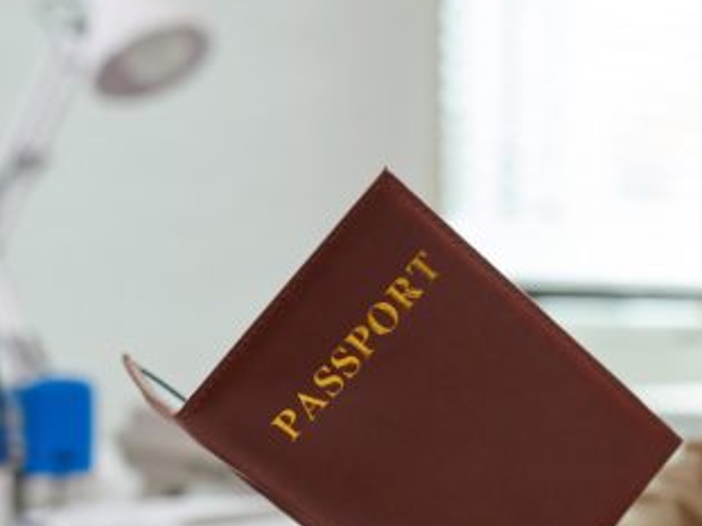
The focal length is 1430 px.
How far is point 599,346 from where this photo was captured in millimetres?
3926

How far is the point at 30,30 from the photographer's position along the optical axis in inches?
116

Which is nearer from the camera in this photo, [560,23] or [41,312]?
[41,312]

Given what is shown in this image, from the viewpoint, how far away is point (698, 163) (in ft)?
13.4

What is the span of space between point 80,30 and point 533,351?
5.03ft

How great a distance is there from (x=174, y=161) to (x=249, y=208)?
207 mm

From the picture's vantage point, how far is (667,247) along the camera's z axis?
4017mm

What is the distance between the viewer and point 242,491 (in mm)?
1615

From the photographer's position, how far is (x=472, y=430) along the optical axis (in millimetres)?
532

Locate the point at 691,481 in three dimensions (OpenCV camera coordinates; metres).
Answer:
(0.29, 0.19, 1.20)

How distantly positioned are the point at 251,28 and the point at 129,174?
17.8 inches

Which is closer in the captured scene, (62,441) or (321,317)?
(321,317)

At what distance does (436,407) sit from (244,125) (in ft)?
9.06

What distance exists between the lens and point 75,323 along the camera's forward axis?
299 centimetres

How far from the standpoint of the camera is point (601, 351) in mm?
3969

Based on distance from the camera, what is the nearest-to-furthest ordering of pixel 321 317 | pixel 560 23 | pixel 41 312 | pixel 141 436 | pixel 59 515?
1. pixel 321 317
2. pixel 59 515
3. pixel 141 436
4. pixel 41 312
5. pixel 560 23

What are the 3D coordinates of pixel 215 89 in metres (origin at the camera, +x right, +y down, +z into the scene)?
(-0.29, -0.38, 3.22)

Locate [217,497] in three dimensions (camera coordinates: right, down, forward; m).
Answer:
(-0.14, 0.25, 1.54)

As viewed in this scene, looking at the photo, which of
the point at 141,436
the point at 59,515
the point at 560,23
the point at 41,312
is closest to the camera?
the point at 59,515

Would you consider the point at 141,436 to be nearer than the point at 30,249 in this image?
Yes

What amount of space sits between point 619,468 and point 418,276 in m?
0.11

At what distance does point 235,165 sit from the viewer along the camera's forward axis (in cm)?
324

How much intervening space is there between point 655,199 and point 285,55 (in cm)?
126
